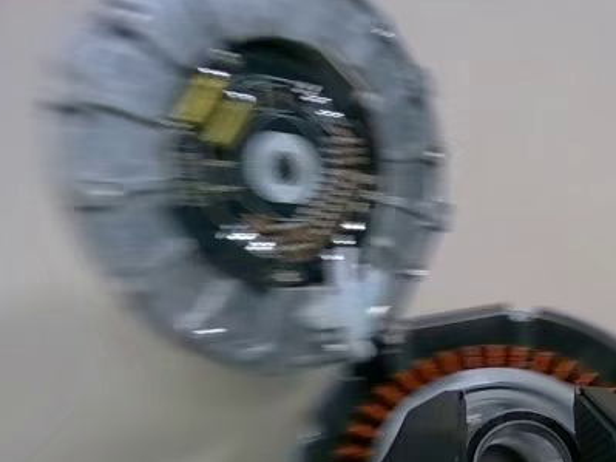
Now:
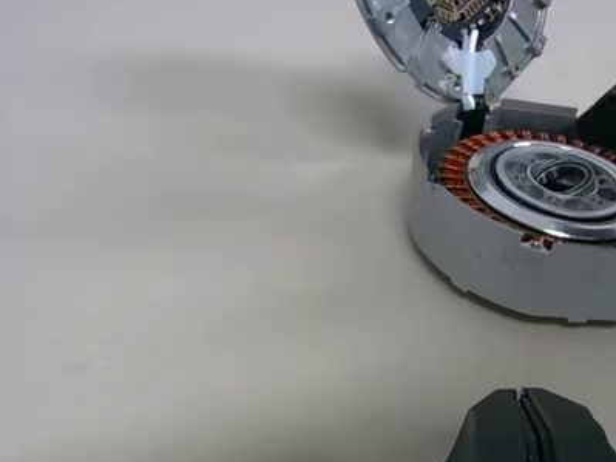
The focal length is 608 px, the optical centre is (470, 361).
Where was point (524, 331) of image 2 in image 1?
out of view
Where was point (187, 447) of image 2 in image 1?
out of view
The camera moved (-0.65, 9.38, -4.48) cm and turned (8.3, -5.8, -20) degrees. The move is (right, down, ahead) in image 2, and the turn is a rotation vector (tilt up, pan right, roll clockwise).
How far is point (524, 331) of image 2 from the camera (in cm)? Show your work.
In image 1: out of view, so can't triangulate
Depth by eye: about 18.1 cm
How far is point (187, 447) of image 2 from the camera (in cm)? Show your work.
In image 1: out of view, so can't triangulate
Depth by eye: about 12.8 cm
